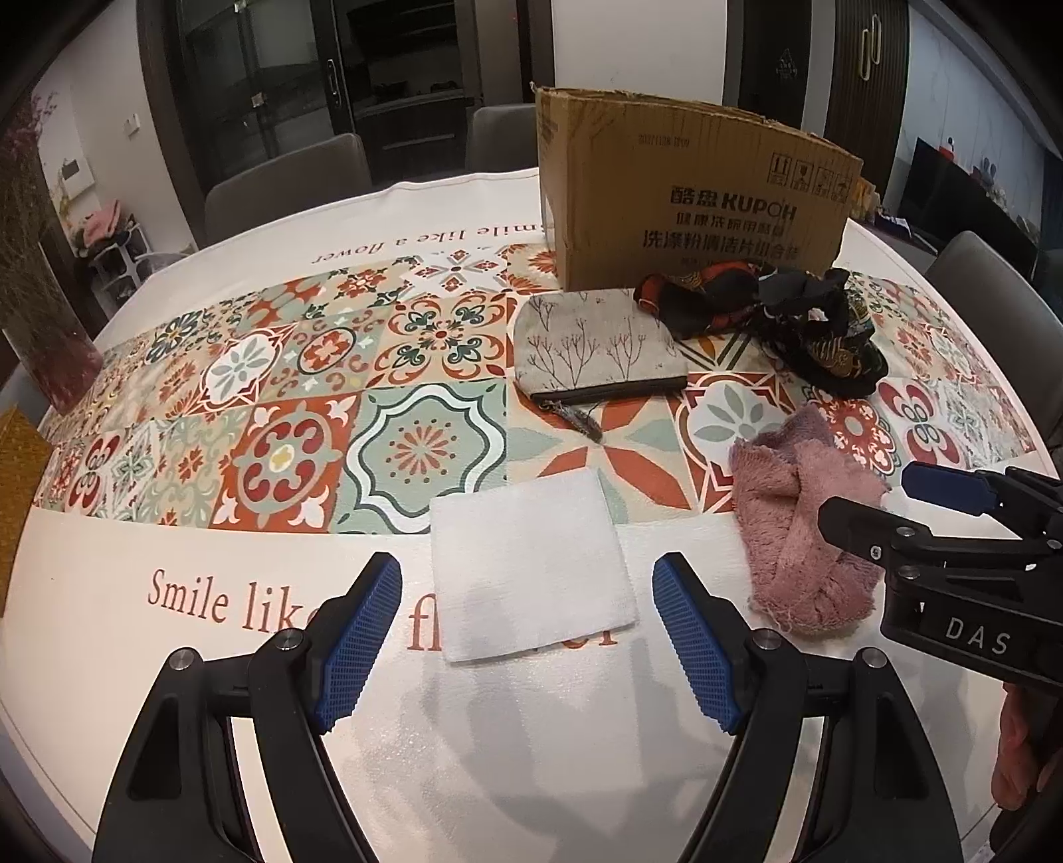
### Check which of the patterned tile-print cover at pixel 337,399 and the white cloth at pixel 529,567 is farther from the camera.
Looks like the patterned tile-print cover.

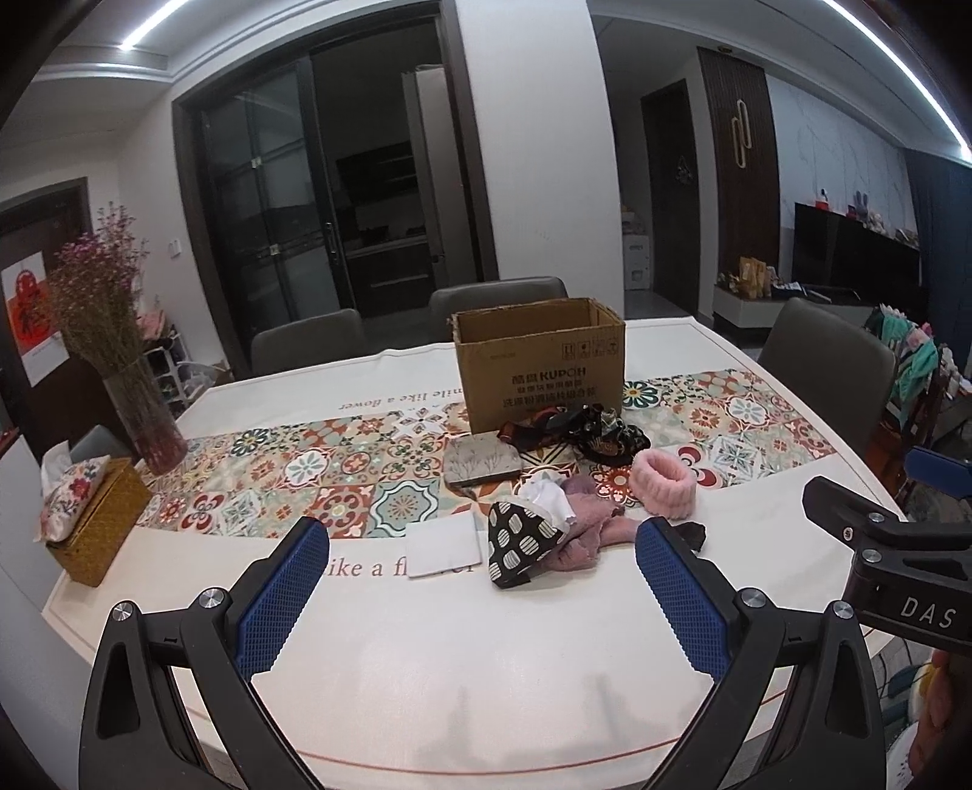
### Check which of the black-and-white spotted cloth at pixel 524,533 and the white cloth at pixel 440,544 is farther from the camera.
Looks like the white cloth.

